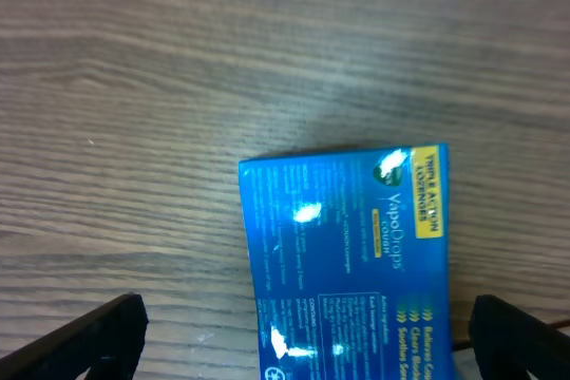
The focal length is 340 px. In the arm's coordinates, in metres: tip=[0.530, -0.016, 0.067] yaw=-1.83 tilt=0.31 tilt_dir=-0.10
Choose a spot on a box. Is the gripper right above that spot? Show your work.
Box: pixel (344, 210)
Where the gripper would land: (308, 264)
Gap right in the image ≈ 0.014 m
Gap up in the image ≈ 0.021 m
Image right, in the arm's axes = (cos(yaw), sin(yaw)) = (cos(-1.83), sin(-1.83)) = (-0.256, -0.967)
Image up, in the arm's axes = (-sin(yaw), cos(yaw)) = (0.967, -0.256)
Move = gap right × image right + gap up × image up = 0.014 × (-0.256, -0.967) + 0.021 × (0.967, -0.256) = (0.017, -0.019) m
Goal = tip + move = (0.530, -0.016) + (0.017, -0.019) = (0.547, -0.035) m
Distance to move = √(0.017² + (-0.019)²) = 0.025 m
Lined up (within 0.02 m)? 0.025 ≥ 0.02, so no
